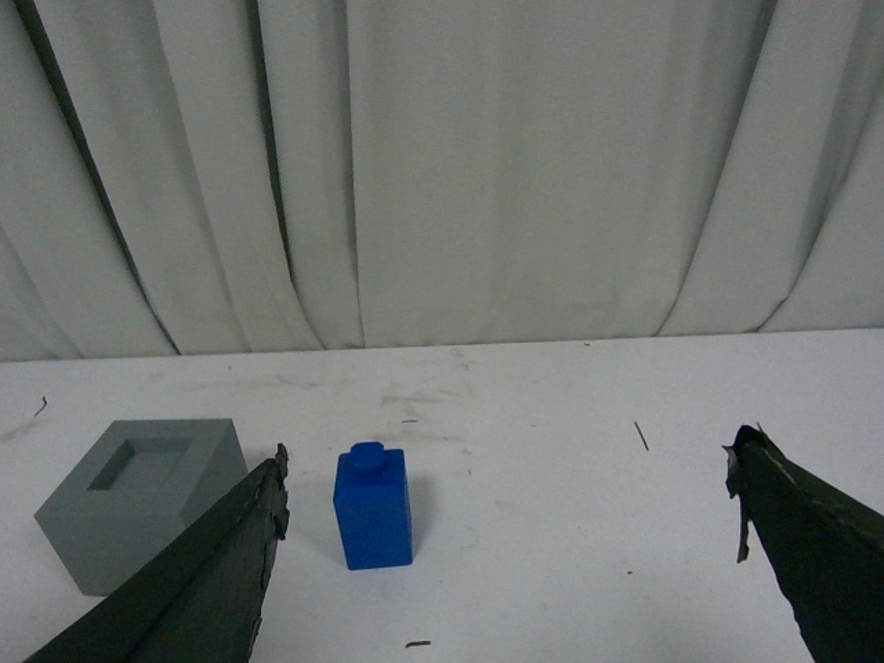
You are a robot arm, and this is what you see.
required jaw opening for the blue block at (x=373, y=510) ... 46 mm
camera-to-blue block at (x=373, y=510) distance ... 349 mm
